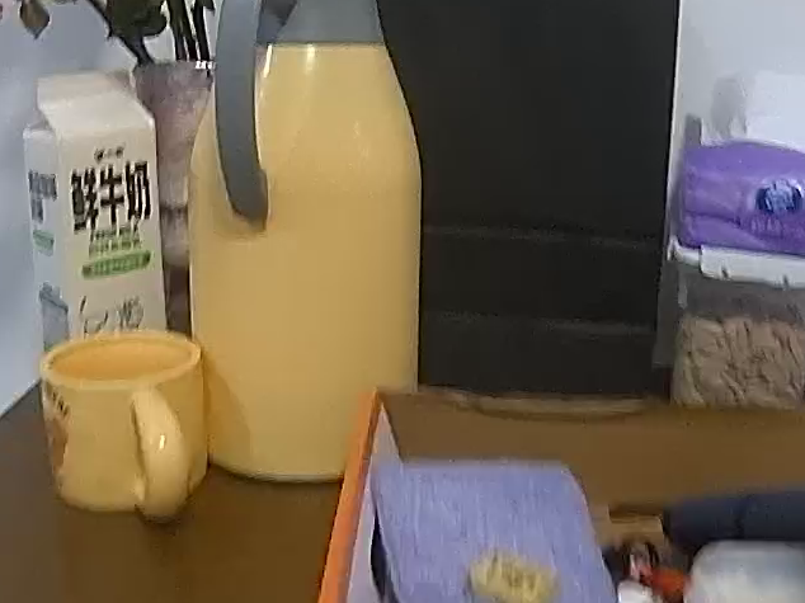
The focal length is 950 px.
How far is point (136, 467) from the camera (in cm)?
49.8
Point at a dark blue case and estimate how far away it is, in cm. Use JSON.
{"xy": [766, 509], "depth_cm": 40.4}
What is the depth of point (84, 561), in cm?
46.0
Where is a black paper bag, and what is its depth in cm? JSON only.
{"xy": [544, 170], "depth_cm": 63.8}
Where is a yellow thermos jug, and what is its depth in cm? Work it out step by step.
Pixel: (309, 272)
Opposite edges: (189, 208), (419, 208)
Size in the image = 419 - 189 = 230 px
True size ≈ 13.2 cm
Distance from the camera = focal length * true size / size in the image = 950 * 13.2 / 230 = 54.5 cm
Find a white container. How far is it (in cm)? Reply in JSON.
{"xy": [753, 592], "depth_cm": 35.5}
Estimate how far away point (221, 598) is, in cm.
43.9
